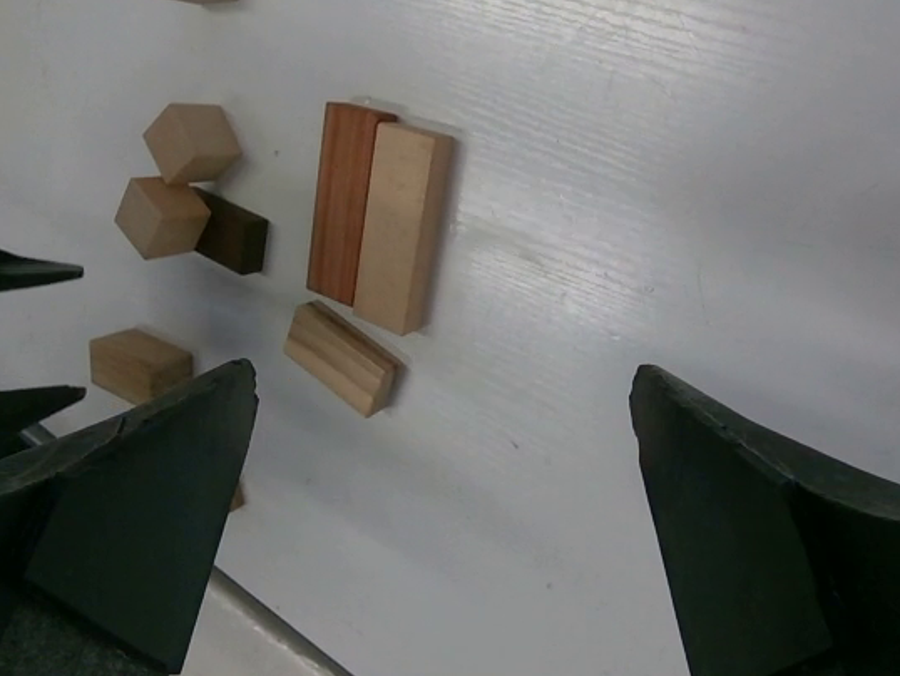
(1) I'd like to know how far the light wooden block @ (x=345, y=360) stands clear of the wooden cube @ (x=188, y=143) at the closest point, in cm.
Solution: 8.3 cm
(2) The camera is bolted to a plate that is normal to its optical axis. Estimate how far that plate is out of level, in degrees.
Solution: 36 degrees
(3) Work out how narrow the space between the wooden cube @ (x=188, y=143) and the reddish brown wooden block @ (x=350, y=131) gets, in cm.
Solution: 6.2 cm
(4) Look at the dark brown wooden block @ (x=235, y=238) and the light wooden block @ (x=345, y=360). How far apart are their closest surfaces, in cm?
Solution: 3.8 cm
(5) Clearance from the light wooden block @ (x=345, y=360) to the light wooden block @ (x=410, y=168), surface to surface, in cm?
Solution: 1.5 cm
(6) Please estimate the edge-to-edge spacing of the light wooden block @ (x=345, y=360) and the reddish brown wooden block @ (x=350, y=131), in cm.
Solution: 1.0 cm
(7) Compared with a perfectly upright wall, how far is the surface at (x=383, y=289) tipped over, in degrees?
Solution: 89 degrees
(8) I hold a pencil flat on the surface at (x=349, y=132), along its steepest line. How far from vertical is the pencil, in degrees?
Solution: 89 degrees
